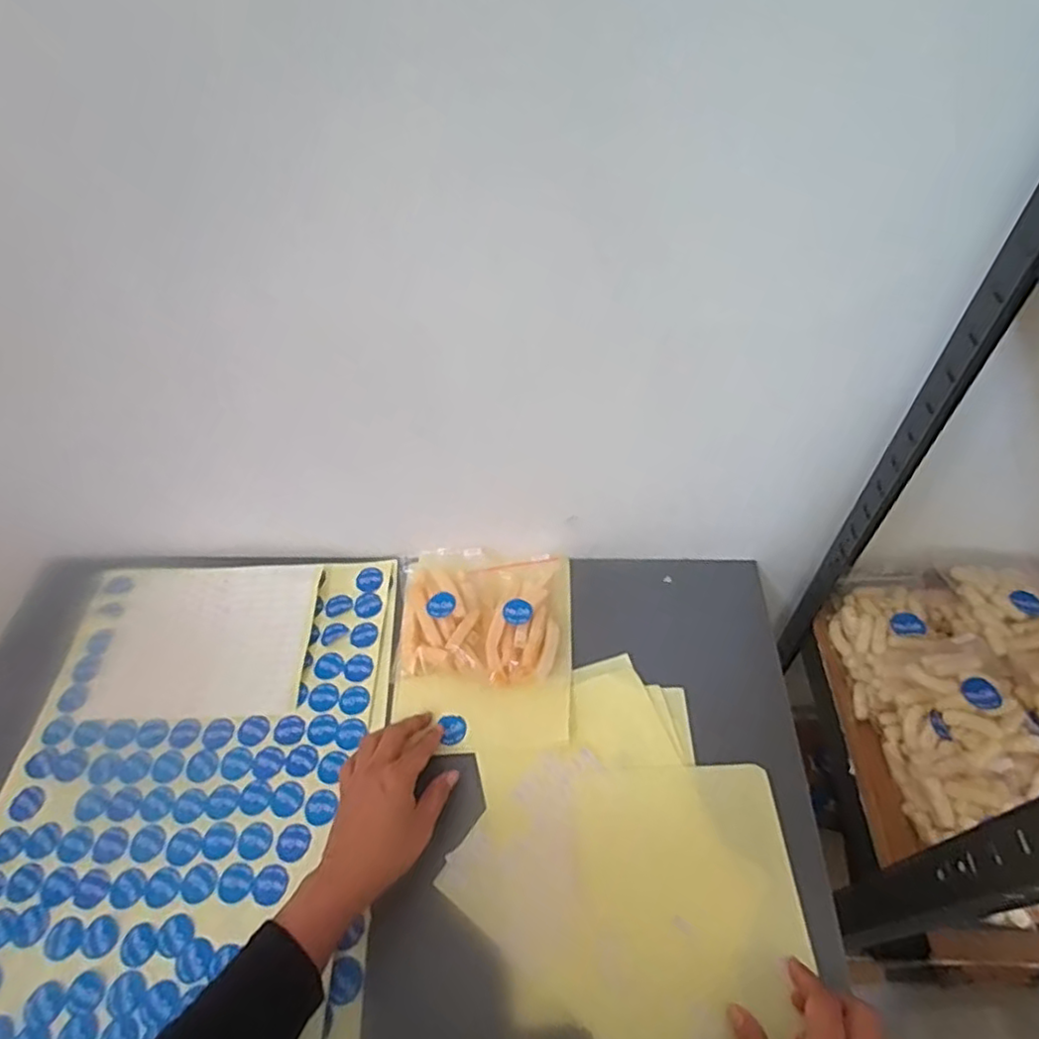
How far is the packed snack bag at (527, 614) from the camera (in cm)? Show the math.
Opposite edges: (522, 561), (522, 684)
True size ≈ 12.0 cm
Size in pixels = 684 − 561 = 123 px
Focal length ≈ 640 px
Distance from the camera = focal length × true size / size in pixels = 640 × 12.0 / 123 = 62.4 cm
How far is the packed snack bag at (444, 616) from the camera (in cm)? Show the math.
Opposite edges: (439, 556), (439, 674)
True size ≈ 11.8 cm
Size in pixels = 674 − 556 = 118 px
Distance from the camera = focal length × true size / size in pixels = 640 × 11.8 / 118 = 64.0 cm
